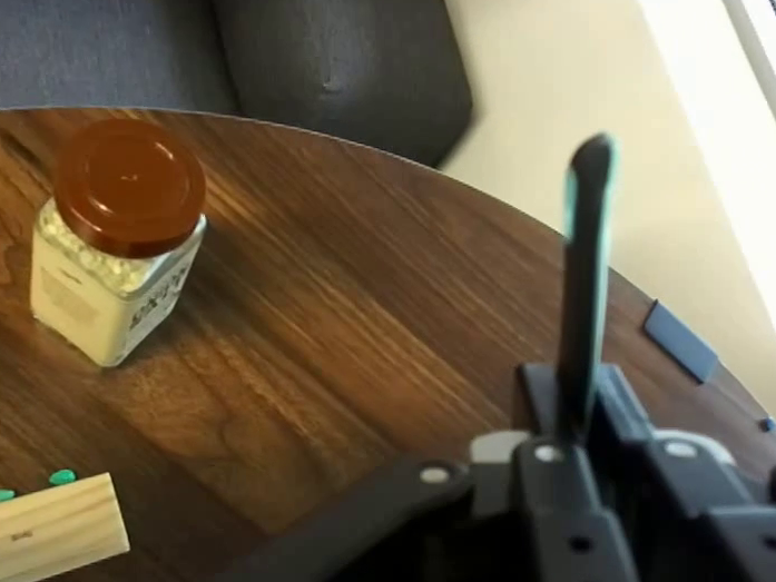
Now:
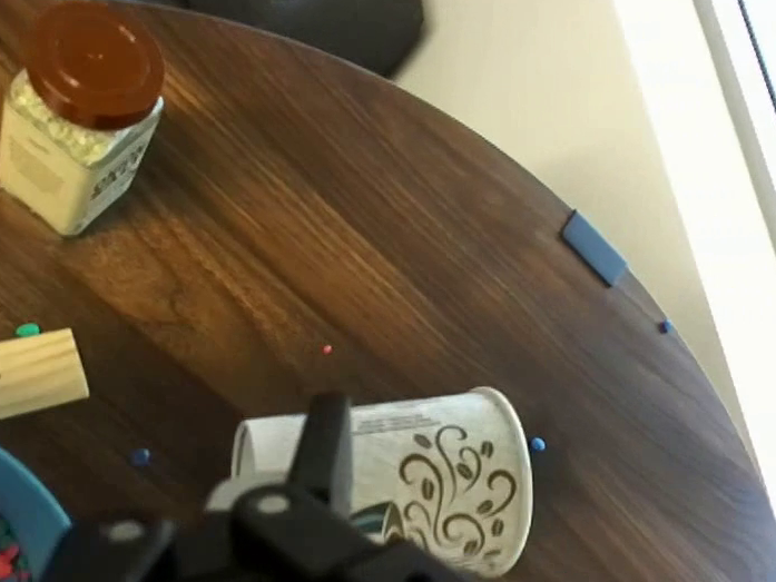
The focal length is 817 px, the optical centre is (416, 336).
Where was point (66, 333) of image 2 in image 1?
[104, 478]
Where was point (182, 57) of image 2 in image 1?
[228, 164]
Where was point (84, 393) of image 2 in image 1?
[123, 547]
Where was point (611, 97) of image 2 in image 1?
[674, 171]
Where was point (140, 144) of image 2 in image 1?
[183, 265]
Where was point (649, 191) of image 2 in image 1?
[723, 267]
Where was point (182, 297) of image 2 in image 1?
[231, 427]
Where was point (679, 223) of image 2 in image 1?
[759, 299]
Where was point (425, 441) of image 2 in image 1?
out of view
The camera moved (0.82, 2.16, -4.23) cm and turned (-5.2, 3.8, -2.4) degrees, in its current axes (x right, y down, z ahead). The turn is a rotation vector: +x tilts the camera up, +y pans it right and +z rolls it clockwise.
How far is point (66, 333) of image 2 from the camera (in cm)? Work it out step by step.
Match in image 1: (104, 478)
Lens distortion: small
Corrected for the turn = (104, 478) rotated by (5.2, -3.8, 2.4) degrees = (40, 391)
Shift in y = 391 - 333 = 58 px
Pixels from centre = 391 - 336 = 55 px
Depth = (focal length · move down - pixels from centre · move ahead) / shift = (817 · 2.16 - 55 · (-4.23)) / 58 = (1764.72 - (-232.65)) / 58 = 1997.37 / 58 = 34.4 cm
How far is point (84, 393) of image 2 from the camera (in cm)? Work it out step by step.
Match in image 1: (123, 547)
Lens distortion: small
Corrected for the turn = (123, 547) rotated by (5.2, -3.8, 2.4) degrees = (59, 460)
Shift in y = 460 - 393 = 67 px
Pixels from centre = 460 - 336 = 124 px
Depth = (focal length · move down - pixels from centre · move ahead) / shift = (817 · 2.16 - 124 · (-4.23)) / 67 = (1764.72 - (-524.52)) / 67 = 2289.24 / 67 = 34.2 cm
